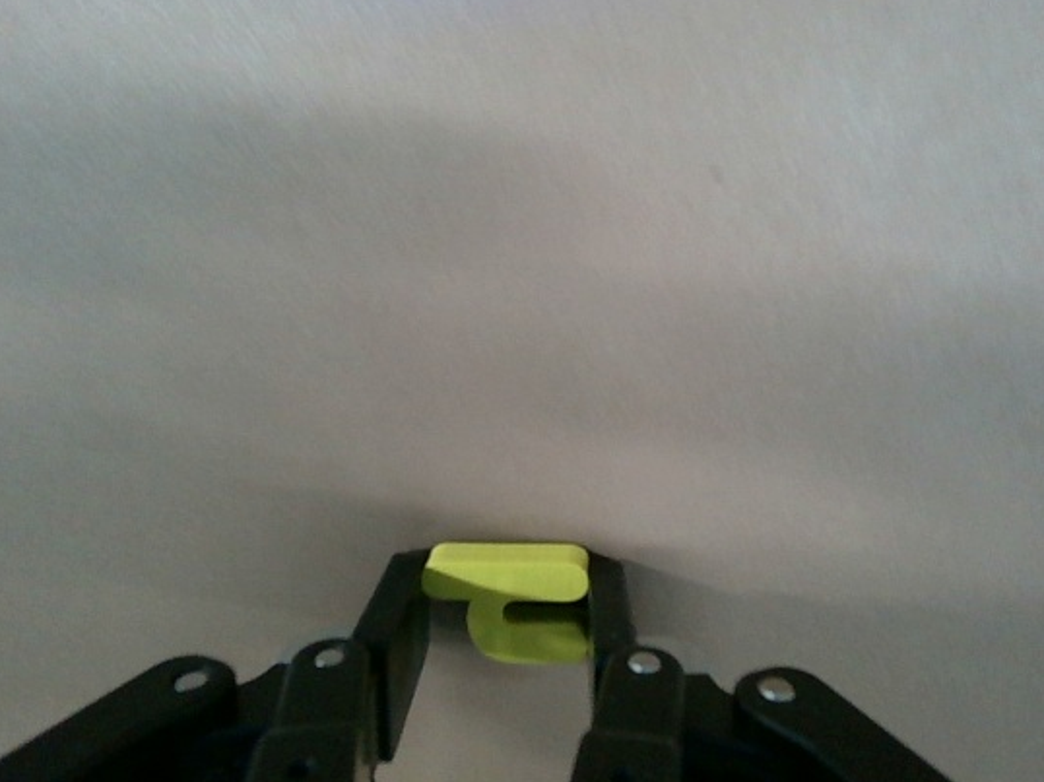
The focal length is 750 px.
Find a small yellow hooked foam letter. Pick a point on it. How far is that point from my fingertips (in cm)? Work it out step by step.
Where the fingertips would meet: pixel (506, 624), depth ≈ 16.4 cm
Small yellow hooked foam letter: pixel (511, 596), depth ≈ 14.6 cm
Forward = object depth − fingertip depth = 14.6 − 16.4 = -1.8 cm
Right of the fingertips ≈ 0.2 cm
Down from the fingertips ≈ -1.2 cm
Distance = √(forward² + right² + down²) = √((-1.8)² + 0.2² + (-1.2)²) = 2.2 cm
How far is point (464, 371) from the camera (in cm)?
14.8
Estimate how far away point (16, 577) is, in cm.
16.4
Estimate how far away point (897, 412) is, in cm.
14.6
